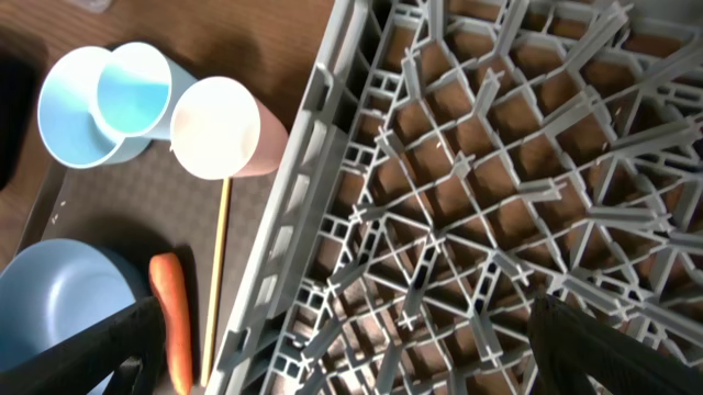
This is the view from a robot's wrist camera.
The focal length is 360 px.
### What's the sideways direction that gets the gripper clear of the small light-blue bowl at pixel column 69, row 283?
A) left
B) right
B

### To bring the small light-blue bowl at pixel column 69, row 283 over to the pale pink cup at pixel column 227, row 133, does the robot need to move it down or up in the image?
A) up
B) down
A

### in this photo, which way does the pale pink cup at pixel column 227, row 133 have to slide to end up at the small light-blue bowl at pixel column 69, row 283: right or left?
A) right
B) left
B

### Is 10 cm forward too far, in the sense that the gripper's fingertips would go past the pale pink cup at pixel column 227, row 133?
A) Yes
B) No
B

